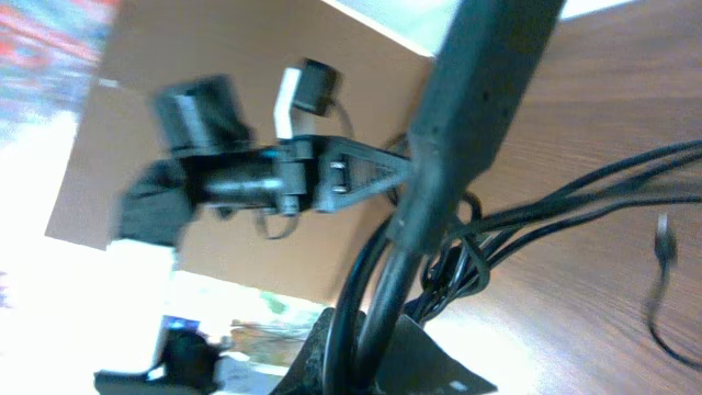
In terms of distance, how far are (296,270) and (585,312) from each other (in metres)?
0.802

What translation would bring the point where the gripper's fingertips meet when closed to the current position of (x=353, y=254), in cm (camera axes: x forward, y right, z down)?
(95.2, 1.7, 13.4)

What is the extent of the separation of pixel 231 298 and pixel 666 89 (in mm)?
2723

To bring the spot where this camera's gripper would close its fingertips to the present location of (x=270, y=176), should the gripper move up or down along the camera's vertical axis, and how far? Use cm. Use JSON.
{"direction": "up", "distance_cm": 5.3}

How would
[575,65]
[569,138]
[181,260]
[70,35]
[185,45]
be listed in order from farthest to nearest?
1. [70,35]
2. [181,260]
3. [185,45]
4. [575,65]
5. [569,138]

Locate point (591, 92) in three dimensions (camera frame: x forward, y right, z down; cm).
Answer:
(50.8, 35.2, -15.0)

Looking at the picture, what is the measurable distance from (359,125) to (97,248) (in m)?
0.779

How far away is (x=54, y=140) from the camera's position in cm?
129.3

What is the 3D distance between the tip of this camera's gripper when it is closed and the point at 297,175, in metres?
0.208

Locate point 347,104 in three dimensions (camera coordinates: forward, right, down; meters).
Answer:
(1.021, -0.002, -0.263)

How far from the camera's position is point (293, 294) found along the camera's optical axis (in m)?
1.097

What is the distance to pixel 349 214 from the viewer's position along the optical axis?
1.094m

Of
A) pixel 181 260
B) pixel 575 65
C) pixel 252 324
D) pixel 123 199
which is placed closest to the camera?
pixel 123 199

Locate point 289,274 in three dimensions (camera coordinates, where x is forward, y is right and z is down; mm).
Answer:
(1080, -178, 237)

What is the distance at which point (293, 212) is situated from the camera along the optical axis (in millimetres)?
293

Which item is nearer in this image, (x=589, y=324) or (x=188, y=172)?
(x=188, y=172)

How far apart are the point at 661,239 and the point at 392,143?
752 millimetres

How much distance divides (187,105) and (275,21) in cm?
73.6

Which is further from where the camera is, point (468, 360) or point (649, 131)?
point (468, 360)

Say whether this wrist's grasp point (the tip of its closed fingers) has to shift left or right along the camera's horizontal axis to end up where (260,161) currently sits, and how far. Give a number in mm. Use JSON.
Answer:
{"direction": "left", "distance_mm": 79}

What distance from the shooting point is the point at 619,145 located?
0.446 metres

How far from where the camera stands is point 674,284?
0.351 m

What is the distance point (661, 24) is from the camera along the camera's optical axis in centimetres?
45.1

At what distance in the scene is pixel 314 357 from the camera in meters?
0.068

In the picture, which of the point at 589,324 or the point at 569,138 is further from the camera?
the point at 569,138

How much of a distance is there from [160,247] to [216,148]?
0.115 metres

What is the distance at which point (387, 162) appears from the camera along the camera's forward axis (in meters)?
0.304
